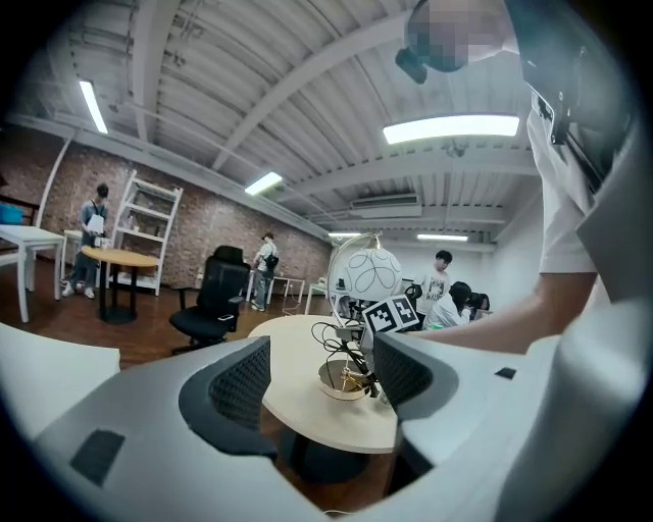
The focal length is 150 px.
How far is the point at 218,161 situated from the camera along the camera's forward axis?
2.324m

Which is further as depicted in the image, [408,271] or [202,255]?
[408,271]

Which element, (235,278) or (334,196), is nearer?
(235,278)

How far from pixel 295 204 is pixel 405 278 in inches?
174.60

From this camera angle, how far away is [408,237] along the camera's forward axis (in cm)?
484.5

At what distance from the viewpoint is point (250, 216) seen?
3.933 metres

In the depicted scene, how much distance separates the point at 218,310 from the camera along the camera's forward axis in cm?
134.4

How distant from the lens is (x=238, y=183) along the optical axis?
3.533 metres

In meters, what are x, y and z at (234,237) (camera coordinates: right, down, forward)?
(-2.303, -0.538, 3.632)

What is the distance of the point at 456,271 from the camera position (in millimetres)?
3981

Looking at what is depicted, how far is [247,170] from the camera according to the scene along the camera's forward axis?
2.979 metres

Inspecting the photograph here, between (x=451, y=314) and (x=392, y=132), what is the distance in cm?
178.6

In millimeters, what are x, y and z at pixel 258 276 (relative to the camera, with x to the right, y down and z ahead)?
(-1378, 406, 3116)

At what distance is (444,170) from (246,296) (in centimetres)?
486.3

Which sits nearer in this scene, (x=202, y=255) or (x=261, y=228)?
(x=202, y=255)

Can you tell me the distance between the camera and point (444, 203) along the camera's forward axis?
2878 millimetres

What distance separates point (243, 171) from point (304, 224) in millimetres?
2742
